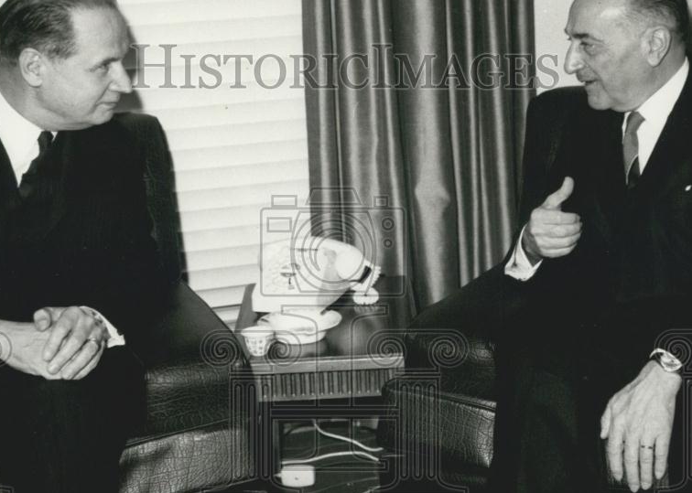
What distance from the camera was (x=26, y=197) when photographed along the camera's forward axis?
167 cm

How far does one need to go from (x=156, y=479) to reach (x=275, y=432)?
27 centimetres

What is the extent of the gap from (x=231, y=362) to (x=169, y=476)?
25 centimetres

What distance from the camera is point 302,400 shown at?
1.76 meters

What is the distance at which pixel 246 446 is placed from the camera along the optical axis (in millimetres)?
1640

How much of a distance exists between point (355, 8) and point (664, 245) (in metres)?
0.85

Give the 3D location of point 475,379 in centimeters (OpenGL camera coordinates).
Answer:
(27, -27, -168)

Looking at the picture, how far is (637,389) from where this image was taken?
1622 mm

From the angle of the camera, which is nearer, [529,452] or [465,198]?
[529,452]

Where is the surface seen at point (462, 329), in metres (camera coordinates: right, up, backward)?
(0.25, -0.18, -1.74)

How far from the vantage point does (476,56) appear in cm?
182

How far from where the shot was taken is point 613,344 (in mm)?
1664

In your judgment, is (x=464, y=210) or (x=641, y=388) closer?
(x=641, y=388)

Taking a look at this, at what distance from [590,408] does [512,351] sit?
18 cm

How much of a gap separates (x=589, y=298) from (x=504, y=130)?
0.44m

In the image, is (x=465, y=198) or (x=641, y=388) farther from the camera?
(x=465, y=198)

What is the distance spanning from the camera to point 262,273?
181cm

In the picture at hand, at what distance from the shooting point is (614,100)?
1.73m

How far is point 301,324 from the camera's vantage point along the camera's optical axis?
1.78m

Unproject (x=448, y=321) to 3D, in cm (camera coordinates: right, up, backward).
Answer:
(22, -16, -177)

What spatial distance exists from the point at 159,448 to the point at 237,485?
0.18 metres
